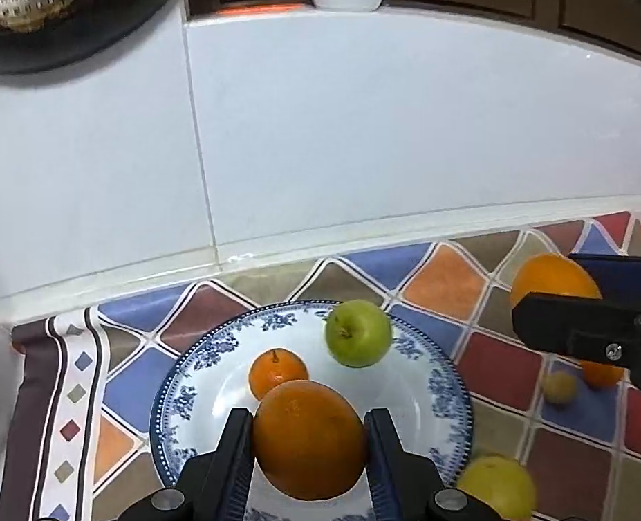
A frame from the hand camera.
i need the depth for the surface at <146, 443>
25.7 centimeters
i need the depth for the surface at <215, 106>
29.5 centimeters
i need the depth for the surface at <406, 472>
8.5 centimeters
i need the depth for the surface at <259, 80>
29.5 centimeters
